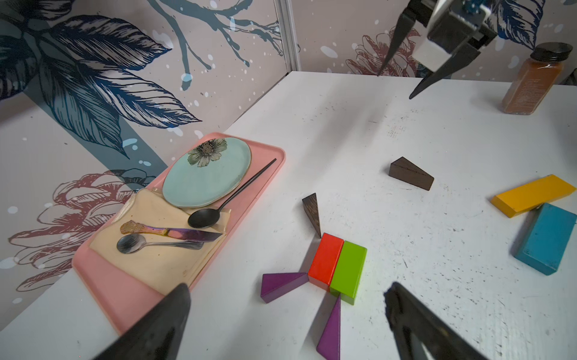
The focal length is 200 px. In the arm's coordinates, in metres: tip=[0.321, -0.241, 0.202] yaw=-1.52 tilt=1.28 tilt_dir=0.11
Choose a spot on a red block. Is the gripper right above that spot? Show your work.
Red block: pixel (321, 271)
Where the gripper would land: (322, 348)
Gap right in the image: about 0.009 m
Gap up in the image: about 0.071 m
Image right, in the arm's axes = (cos(yaw), sin(yaw)) = (cos(-1.52), sin(-1.52)) = (0.051, -0.999)
Image up, in the arm's axes = (-sin(yaw), cos(yaw)) = (0.999, 0.051)
Move = gap right * image right + gap up * image up = 0.009 * (0.051, -0.999) + 0.071 * (0.999, 0.051) = (0.071, -0.005) m
Target = tip + move = (0.321, -0.241) + (0.071, -0.005) = (0.392, -0.246) m
Distance to move = sqrt(0.071^2 + (-0.005)^2) = 0.071 m
Lined up (within 0.02 m)? 0.071 >= 0.02, so no
